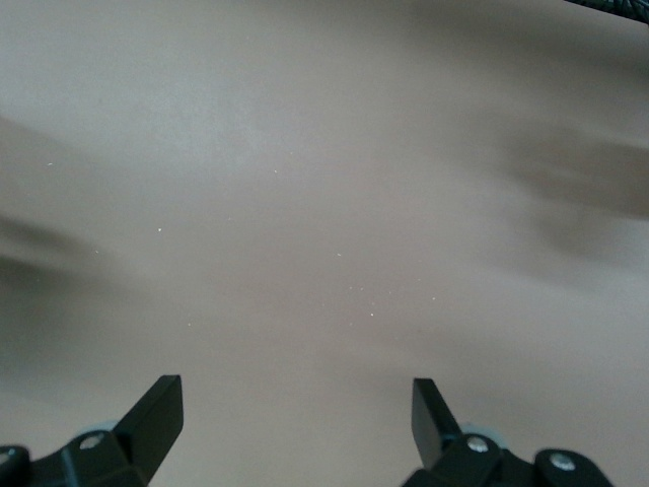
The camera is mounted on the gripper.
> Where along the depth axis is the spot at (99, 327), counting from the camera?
59.3 cm
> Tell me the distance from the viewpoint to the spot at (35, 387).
60.5 cm
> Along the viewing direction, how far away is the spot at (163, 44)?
55.1 cm
